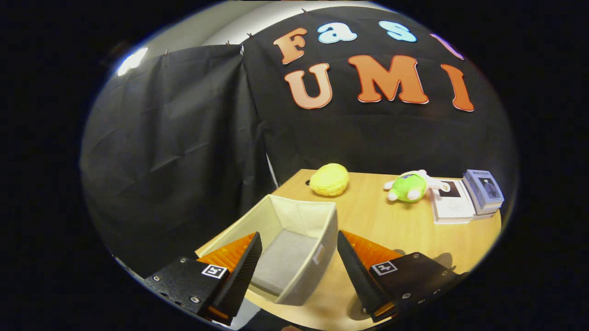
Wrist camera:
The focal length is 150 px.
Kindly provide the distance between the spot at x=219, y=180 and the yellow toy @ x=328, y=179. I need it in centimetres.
~67.1 cm

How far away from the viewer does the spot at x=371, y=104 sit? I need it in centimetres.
It's roughly 61.3 cm from the lens.

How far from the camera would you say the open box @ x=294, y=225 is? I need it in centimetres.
39.1 cm.

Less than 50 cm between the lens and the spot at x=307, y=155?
no

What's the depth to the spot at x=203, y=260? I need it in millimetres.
Close to 77 mm.

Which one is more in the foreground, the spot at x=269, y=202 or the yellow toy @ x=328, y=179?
The spot at x=269, y=202 is closer.

